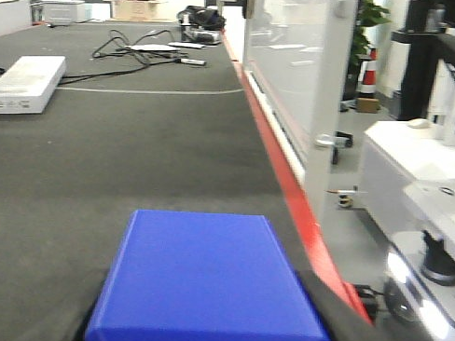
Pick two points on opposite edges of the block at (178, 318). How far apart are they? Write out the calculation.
Actual size ≈ 4.5 cm
Edge pixels: (91, 318), (318, 318)
Size in the image = 318 - 91 = 227 px
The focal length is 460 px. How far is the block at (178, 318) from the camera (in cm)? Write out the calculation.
Distance = focal length · actual size / size in the image = 460 · 4.5 / 227 = 9.1 cm
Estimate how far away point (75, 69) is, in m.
1.683
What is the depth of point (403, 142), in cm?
203.9
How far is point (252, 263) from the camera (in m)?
0.110
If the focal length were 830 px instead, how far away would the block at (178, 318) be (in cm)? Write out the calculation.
Distance = focal length · actual size / size in the image = 830 · 4.5 / 227 = 16.5 cm
